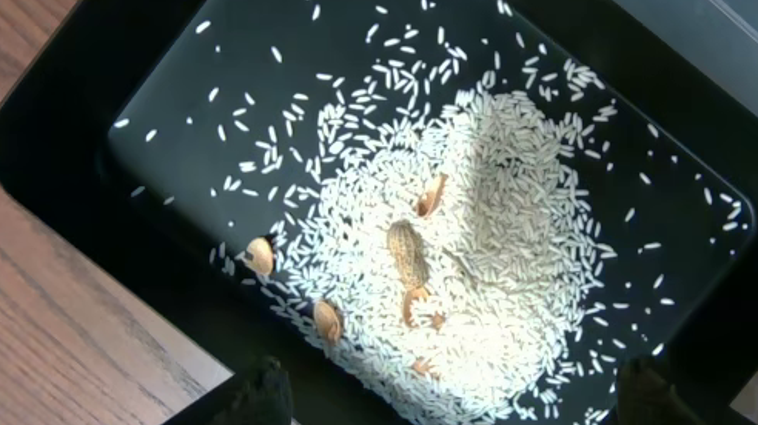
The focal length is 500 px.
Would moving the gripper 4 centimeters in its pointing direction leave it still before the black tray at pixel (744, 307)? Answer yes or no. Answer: Yes.
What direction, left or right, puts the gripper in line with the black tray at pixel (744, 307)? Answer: right
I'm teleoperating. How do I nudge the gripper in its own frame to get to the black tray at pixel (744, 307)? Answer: Right by 11.8 centimeters; down by 5.1 centimeters; forward by 8.9 centimeters.
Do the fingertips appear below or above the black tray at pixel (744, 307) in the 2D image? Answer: Below.
